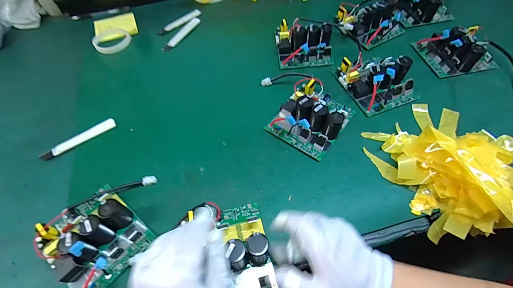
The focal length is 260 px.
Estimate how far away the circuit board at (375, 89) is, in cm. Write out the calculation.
Edge pixels: (338, 81), (414, 82)
True size ~ 15.4 cm
Apparent size = sqrt((414 - 338)**2 + (82 - 81)**2) = 76 px
Distance = focal length * true size / apparent size = 260 * 15.4 / 76 = 52.7 cm
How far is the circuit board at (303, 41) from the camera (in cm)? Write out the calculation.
Edge pixels: (274, 36), (331, 36)
True size ~ 13.2 cm
Apparent size = 331 - 274 = 57 px
Distance = focal length * true size / apparent size = 260 * 13.2 / 57 = 60.2 cm
